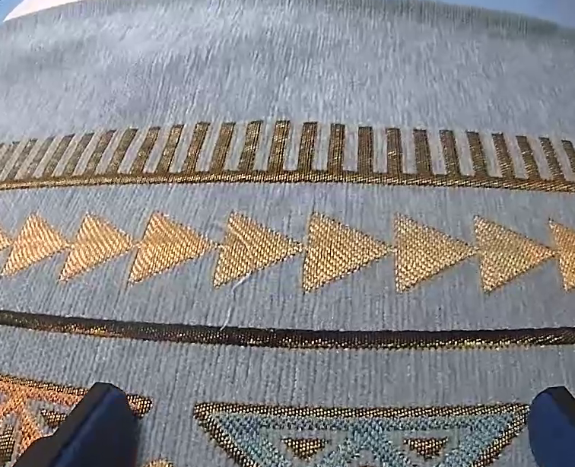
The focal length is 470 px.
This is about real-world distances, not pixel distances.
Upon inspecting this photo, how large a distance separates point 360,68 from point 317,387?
5.60 inches

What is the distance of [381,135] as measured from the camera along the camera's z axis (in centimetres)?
17.1

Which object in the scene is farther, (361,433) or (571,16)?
(571,16)

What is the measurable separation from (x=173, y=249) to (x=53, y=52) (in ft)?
0.51

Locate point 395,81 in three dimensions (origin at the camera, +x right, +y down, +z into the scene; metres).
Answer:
(0.046, -0.067, 0.193)

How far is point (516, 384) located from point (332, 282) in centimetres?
5.9

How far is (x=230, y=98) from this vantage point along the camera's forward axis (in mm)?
186

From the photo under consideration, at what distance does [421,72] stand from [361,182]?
7.6cm

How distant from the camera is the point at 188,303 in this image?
0.433ft

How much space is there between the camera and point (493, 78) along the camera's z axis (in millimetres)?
193

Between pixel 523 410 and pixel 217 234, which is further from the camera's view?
pixel 217 234

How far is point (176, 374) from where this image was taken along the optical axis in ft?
0.39

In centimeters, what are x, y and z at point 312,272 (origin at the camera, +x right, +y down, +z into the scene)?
(0.7, 1.1, 13.6)

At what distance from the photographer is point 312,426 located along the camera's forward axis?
108 mm

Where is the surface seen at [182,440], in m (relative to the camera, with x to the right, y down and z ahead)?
(-0.027, 0.051, 0.108)

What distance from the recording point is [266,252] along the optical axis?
0.14m

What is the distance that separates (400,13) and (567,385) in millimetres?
190

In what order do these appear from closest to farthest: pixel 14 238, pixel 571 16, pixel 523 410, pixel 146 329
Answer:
pixel 523 410
pixel 146 329
pixel 14 238
pixel 571 16

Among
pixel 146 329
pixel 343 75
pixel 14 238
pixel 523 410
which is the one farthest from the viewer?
pixel 343 75

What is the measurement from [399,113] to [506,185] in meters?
0.05

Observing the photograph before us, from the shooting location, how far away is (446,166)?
15.8 centimetres

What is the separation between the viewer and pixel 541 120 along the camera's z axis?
0.17 metres

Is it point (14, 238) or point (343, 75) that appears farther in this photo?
point (343, 75)
